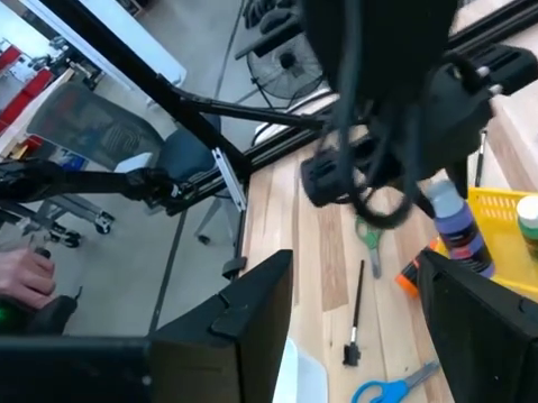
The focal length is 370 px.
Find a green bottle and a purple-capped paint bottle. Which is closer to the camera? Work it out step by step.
Green bottle: pixel (536, 219), depth ≈ 35.1 cm
Purple-capped paint bottle: pixel (455, 223), depth ≈ 30.3 cm
Depths: 30.3 < 35.1
Closer: purple-capped paint bottle
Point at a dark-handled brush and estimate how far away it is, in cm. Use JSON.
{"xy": [350, 354], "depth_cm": 48.2}
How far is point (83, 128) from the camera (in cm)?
173.6
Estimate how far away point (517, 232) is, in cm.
45.5
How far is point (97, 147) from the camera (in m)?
1.74
